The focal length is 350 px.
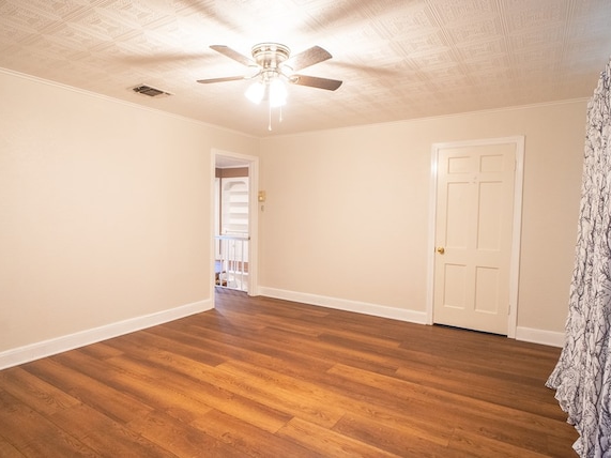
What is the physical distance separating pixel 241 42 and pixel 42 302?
296cm

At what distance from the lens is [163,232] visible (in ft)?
14.0

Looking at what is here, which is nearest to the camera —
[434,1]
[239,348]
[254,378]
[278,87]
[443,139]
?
[434,1]

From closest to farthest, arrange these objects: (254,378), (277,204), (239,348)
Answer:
(254,378)
(239,348)
(277,204)

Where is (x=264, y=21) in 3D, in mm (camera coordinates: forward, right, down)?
(2124, -252, -1275)

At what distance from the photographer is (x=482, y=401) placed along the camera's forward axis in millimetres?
2643

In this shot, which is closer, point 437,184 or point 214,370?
point 214,370

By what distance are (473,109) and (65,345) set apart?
5.02 m

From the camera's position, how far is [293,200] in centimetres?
548

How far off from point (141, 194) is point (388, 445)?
353cm

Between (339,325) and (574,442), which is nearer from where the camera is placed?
(574,442)

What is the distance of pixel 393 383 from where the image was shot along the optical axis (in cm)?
289

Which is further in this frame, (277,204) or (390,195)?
(277,204)

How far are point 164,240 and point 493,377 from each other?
150 inches

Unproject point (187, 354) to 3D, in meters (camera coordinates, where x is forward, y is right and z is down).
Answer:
(3.37, -1.16, 1.24)

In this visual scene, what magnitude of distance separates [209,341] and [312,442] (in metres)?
1.92

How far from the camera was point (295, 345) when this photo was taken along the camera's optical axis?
370 centimetres

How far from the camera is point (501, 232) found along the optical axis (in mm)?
4042

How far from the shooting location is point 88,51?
253 cm

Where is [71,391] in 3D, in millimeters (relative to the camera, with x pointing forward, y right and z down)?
(2621, -1812, 1252)

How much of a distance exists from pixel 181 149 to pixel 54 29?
2.23m

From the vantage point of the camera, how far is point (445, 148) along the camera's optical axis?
14.1 ft

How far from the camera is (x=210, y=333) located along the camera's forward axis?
3.97 meters
